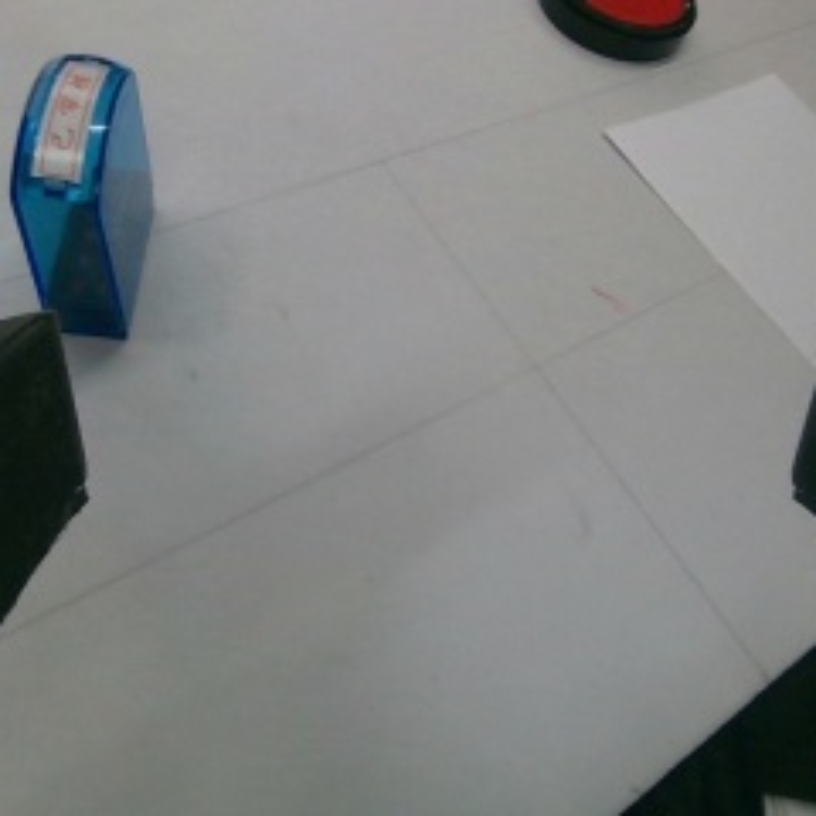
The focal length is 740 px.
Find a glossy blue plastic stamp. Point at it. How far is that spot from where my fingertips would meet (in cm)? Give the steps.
Where the fingertips would meet: pixel (420, 376), depth ≈ 10.8 cm
Glossy blue plastic stamp: pixel (79, 161), depth ≈ 16.0 cm
Ahead = object depth - fingertip depth = 16.0 - 10.8 = 5.2 cm
Right of the fingertips ≈ -7.2 cm
Down from the fingertips ≈ -4.9 cm
Distance = √(ahead² + right² + down²) = √(5.2² + (-7.2)² + (-4.9)²) = 10.1 cm
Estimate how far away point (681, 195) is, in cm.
27.7
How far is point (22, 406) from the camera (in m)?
0.078
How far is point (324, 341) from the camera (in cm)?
21.6
